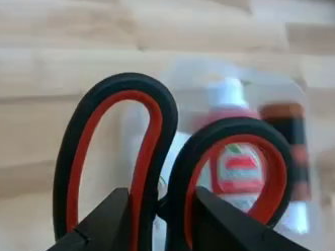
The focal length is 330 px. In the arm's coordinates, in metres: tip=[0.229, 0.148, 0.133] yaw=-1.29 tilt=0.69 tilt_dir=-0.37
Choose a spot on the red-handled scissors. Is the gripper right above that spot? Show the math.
Red-handled scissors: pixel (118, 89)
Where the gripper would land: (160, 200)
Offset right in the picture ~ -0.020 m
Offset up in the picture ~ 0.033 m
Picture right, in the arm's axes = (cos(yaw), sin(yaw)) = (cos(-1.29), sin(-1.29)) = (0.277, -0.961)
Picture up, in the arm's axes = (-sin(yaw), cos(yaw)) = (0.961, 0.277)
Move = offset right * picture right + offset up * picture up = -0.020 * (0.277, -0.961) + 0.033 * (0.961, 0.277) = (0.026, 0.028) m
Target = tip + move = (0.229, 0.148) + (0.026, 0.028) = (0.255, 0.176) m
Length of the move = sqrt(0.026**2 + 0.028**2) = 0.038 m
Lined up (within 0.02 m)? 0.038 >= 0.02, so no
